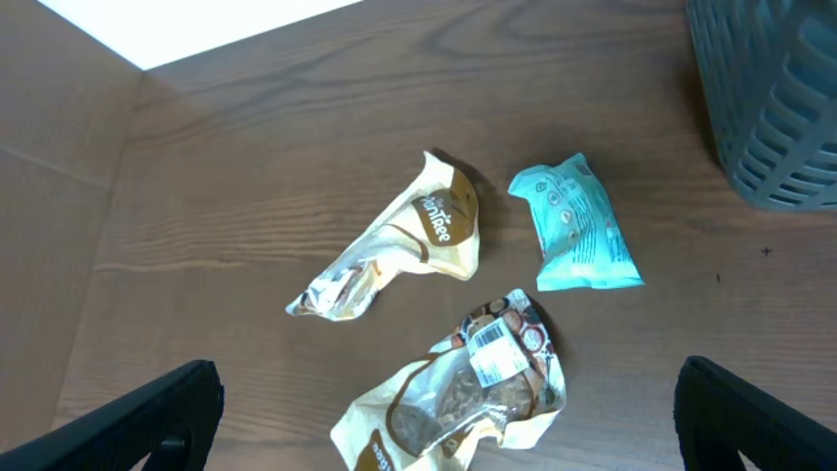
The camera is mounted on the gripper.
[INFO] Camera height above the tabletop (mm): 380
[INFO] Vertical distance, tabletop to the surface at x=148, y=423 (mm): 326
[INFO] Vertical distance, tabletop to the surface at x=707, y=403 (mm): 282
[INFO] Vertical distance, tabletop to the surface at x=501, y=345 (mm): 30
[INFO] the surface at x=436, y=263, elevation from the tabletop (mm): 54
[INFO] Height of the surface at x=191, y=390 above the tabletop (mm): 314
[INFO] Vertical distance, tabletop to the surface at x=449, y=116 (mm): 0
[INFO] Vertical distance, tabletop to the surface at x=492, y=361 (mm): 34
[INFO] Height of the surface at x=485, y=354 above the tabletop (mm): 32
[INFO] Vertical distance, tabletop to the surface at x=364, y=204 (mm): 0
